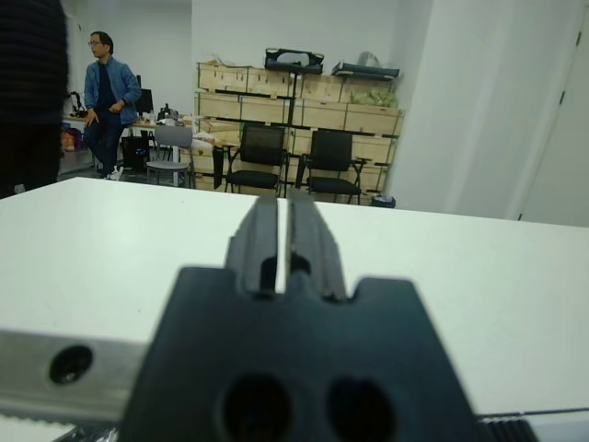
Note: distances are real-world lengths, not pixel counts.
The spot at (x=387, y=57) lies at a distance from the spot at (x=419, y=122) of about 0.86 m.
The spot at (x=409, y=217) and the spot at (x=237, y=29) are 2.92 m apart.
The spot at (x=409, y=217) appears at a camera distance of 0.62 m.
